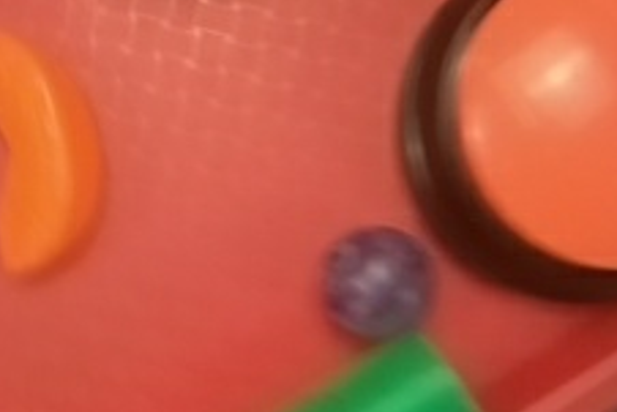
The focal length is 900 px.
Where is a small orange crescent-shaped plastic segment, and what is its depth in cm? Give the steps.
Location: (50, 203)
Opposite edges: (5, 33), (67, 257)
Apparent size = sqrt((67 - 5)**2 + (257 - 33)**2) = 232 px
Actual size ~ 5.7 cm
Distance = focal length * actual size / apparent size = 900 * 5.7 / 232 = 22.1 cm
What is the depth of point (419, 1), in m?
0.227
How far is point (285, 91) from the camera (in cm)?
22.5
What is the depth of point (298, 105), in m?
0.225
